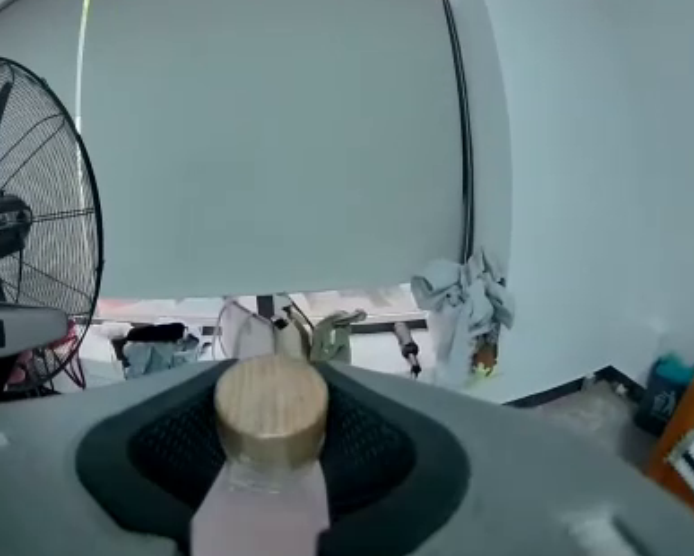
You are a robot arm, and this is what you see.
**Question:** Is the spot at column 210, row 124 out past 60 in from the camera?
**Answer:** no

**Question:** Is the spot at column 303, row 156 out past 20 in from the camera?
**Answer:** yes

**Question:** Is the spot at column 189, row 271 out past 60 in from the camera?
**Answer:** no

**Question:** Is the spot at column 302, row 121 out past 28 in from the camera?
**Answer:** yes

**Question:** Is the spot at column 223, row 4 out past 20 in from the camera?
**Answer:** yes

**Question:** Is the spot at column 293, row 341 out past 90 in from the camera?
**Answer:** no

